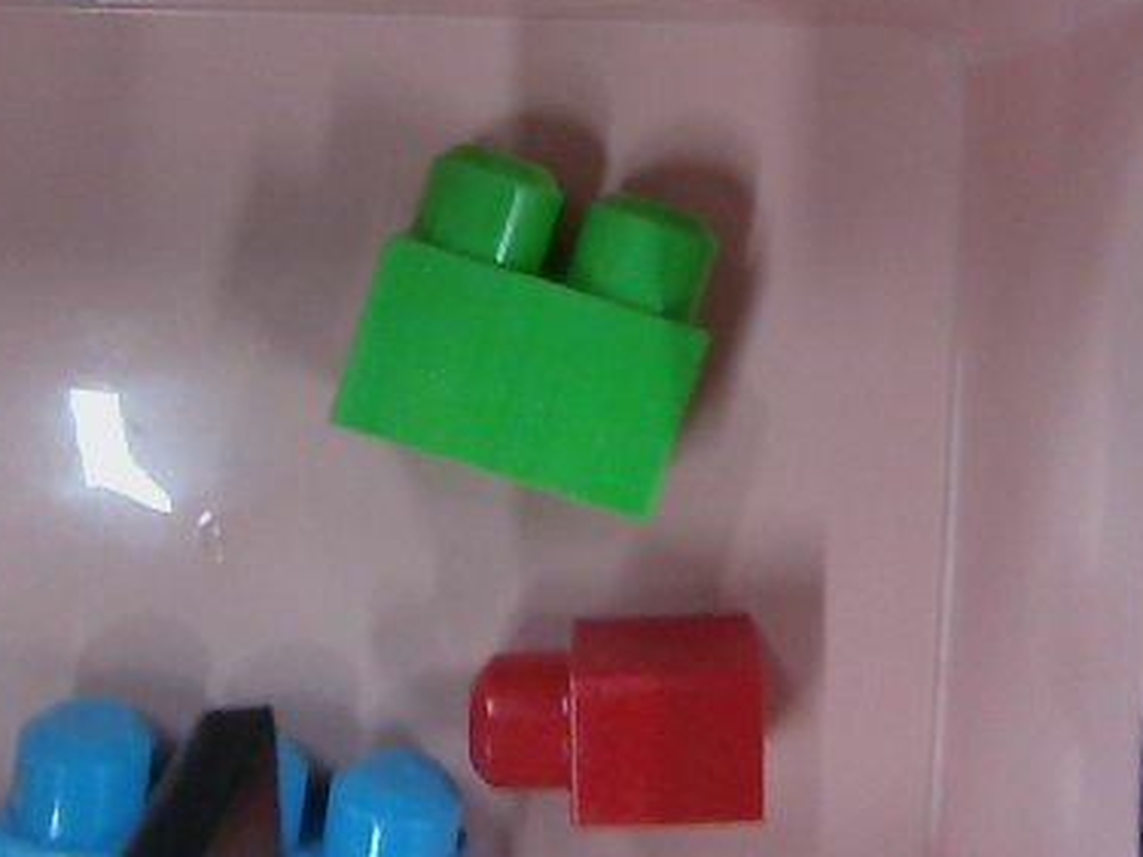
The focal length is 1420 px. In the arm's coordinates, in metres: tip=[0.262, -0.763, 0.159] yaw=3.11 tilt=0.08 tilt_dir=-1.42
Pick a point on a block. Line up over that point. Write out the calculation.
Block: pixel (507, 367)
Where the gripper would land: (666, 469)
Offset right in the image ≈ -0.031 m
Offset up in the image ≈ 0.028 m
Image right, in the arm's axes = (cos(yaw), sin(yaw)) = (cos(3.11), sin(3.11)) = (-1.000, 0.032)
Image up, in the arm's axes = (-sin(yaw), cos(yaw)) = (-0.032, -1.000)
Move = offset right × image right + offset up × image up = -0.031 × (-1.000, 0.032) + 0.028 × (-0.032, -1.000) = (0.030, -0.029) m
Target = tip + move = (0.262, -0.763) + (0.030, -0.029) = (0.292, -0.792) m
Length of the move = √(0.030² + (-0.029)²) = 0.042 m
Already lined up (within 0.02 m)? 0.042 ≥ 0.02, so no
